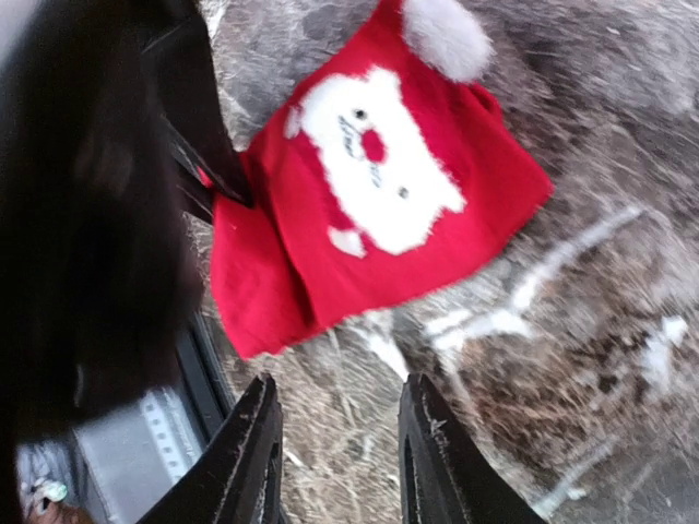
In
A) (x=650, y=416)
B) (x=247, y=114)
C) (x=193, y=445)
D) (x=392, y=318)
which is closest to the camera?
(x=650, y=416)

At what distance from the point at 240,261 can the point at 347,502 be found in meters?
0.106

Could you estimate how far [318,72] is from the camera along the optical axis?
0.384 feet

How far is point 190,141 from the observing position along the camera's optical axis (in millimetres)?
92

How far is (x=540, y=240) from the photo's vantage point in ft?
0.285

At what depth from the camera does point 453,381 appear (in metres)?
0.104

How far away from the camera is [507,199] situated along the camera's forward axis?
0.086 meters

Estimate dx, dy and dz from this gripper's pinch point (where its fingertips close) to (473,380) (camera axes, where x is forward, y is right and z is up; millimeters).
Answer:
(19, 38, -4)

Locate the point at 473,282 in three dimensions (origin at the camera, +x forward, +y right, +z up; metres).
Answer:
(0.099, 0.037, -0.005)

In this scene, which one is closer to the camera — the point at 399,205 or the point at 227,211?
the point at 399,205

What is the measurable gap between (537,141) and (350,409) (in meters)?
0.106

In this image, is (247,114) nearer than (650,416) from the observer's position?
No

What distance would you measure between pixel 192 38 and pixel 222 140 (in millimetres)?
36

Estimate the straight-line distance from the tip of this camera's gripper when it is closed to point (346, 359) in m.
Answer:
0.047

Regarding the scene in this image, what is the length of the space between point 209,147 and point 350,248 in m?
0.052

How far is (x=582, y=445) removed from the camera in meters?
0.080

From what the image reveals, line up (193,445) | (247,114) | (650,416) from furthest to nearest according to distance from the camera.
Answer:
(193,445), (247,114), (650,416)

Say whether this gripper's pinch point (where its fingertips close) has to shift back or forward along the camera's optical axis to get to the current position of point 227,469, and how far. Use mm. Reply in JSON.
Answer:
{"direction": "back", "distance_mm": 32}

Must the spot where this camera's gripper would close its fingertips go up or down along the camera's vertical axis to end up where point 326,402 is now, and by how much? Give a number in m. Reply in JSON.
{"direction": "down", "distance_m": 0.023}

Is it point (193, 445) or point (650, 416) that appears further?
point (193, 445)

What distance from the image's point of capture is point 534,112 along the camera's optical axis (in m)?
0.084

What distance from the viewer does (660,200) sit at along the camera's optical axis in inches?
2.61

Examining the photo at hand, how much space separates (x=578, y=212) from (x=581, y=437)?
0.061 metres

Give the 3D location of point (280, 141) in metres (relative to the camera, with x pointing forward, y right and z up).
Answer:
(0.130, -0.021, 0.044)

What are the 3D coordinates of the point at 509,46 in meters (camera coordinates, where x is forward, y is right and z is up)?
(0.085, 0.048, 0.060)

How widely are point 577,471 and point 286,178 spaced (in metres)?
0.132

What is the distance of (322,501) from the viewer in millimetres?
141
